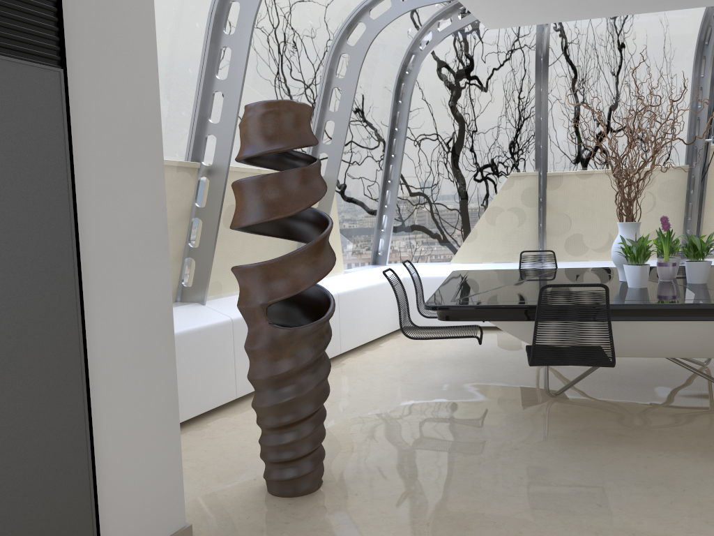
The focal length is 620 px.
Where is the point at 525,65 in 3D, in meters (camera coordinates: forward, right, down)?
(6.52, 1.77, -2.13)

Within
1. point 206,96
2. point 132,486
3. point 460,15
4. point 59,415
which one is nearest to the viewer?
point 59,415

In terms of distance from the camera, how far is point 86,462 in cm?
209

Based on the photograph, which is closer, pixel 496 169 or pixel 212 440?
pixel 212 440

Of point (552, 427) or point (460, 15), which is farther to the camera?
point (460, 15)

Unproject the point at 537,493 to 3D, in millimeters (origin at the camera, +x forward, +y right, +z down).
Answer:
(2830, 825, 1032)

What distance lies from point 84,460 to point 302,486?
111 centimetres

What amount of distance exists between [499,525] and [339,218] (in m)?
4.37

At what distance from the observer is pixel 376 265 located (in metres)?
7.53

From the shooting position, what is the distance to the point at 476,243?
23.9 ft

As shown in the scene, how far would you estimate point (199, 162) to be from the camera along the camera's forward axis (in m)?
4.35

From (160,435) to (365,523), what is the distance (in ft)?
3.05

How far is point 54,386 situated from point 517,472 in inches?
85.5

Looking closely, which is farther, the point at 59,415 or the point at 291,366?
the point at 291,366

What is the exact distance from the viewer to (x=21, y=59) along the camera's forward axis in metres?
1.89

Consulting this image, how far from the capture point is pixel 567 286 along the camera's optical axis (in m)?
3.14

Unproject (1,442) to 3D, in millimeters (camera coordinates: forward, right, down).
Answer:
(1829, -1051, 517)

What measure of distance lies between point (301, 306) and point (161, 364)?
89 cm

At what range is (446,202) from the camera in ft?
23.8

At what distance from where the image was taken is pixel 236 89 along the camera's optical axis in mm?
4157

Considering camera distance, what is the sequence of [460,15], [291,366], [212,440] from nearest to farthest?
[291,366], [212,440], [460,15]

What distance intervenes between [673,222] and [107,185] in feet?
20.7

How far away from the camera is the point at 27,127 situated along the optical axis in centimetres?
190
